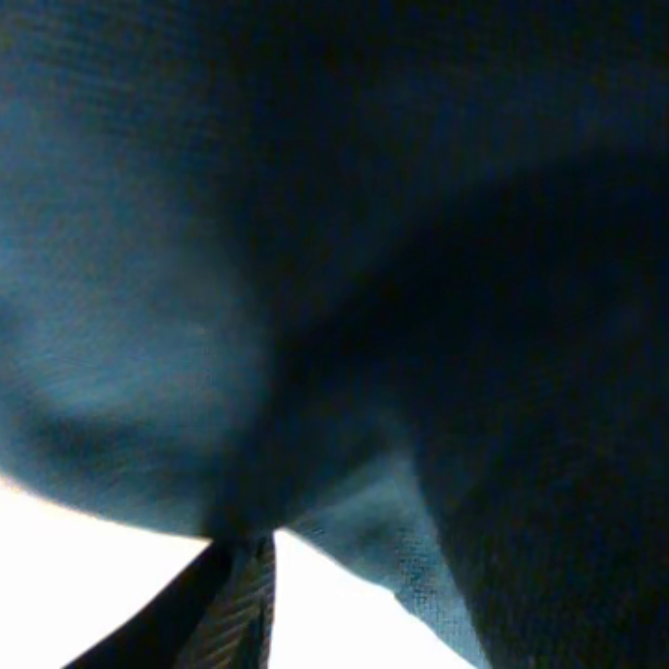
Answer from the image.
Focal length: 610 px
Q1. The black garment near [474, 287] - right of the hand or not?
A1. Yes

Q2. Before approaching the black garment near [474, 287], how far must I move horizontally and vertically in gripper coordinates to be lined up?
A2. Right: 1.2 cm, then up: 4.1 cm

